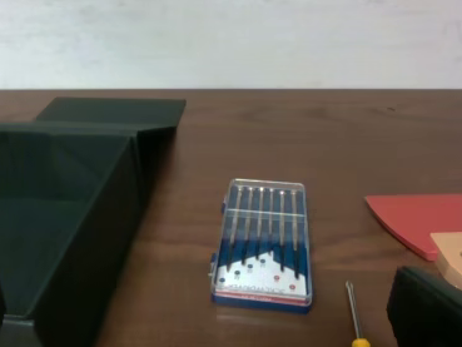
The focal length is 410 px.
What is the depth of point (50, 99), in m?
0.597
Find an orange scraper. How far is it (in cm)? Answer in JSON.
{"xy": [442, 223], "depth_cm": 32.8}
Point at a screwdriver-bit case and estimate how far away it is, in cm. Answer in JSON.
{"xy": [262, 258], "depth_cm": 31.3}
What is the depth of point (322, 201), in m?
0.380
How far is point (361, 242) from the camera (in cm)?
33.4
